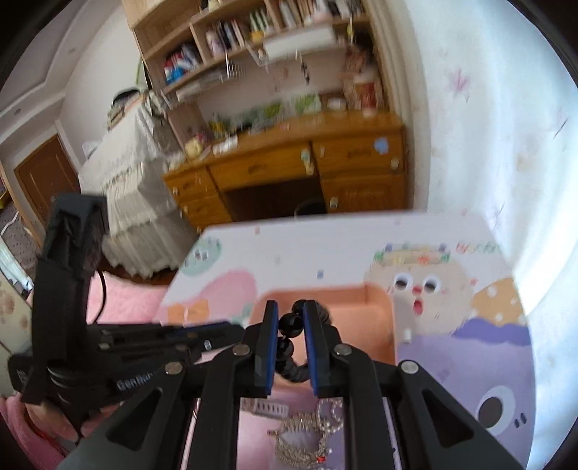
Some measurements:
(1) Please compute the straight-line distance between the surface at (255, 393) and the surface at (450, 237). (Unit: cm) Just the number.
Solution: 39.2
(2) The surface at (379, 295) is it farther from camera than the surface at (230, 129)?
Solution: no
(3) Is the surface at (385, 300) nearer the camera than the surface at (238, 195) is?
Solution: yes
